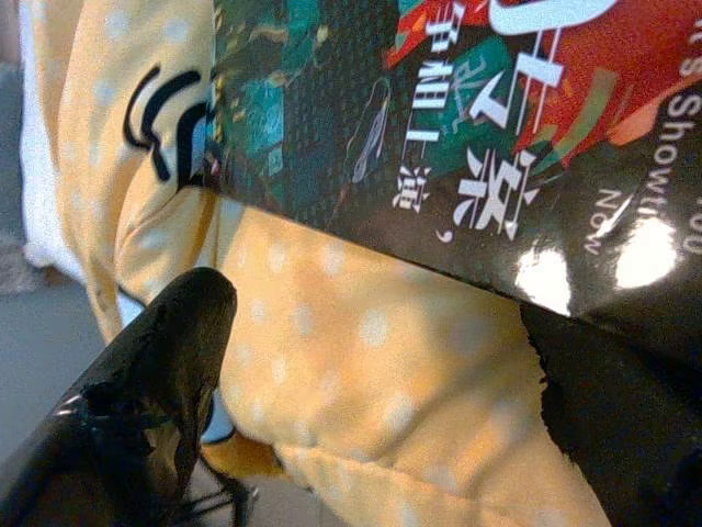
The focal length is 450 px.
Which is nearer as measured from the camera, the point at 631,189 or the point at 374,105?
the point at 631,189

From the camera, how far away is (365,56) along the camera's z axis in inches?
4.26

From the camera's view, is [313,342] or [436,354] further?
[313,342]

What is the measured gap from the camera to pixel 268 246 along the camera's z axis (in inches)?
6.21

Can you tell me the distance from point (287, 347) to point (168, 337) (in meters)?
0.078

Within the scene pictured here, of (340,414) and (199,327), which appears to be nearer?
(199,327)

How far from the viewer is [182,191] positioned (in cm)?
18.2

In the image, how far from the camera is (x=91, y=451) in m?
0.055

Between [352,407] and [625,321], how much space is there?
0.256 feet

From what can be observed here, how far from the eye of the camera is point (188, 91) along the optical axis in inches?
6.73

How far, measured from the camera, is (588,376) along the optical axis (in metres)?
0.075

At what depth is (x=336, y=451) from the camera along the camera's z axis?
0.452 feet

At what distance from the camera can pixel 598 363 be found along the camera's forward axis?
0.235 feet

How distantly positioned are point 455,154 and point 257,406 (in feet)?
0.411

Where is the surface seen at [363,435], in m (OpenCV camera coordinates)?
(0.003, 0.049, 0.124)

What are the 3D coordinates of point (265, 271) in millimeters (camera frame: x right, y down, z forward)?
(-31, 4, 157)

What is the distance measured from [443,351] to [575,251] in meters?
0.044

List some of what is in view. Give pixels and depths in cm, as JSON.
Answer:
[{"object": "cover", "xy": [439, 132], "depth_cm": 9.2}]
